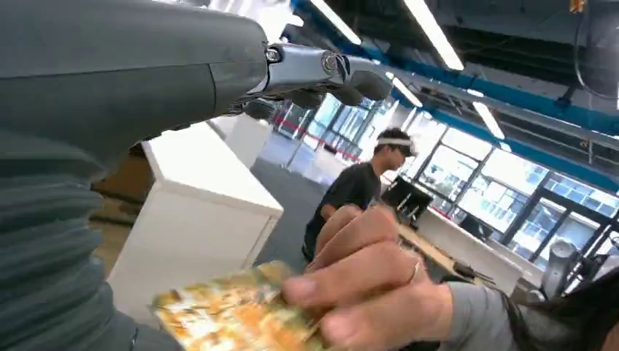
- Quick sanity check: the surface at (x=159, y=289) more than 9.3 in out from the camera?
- Yep.
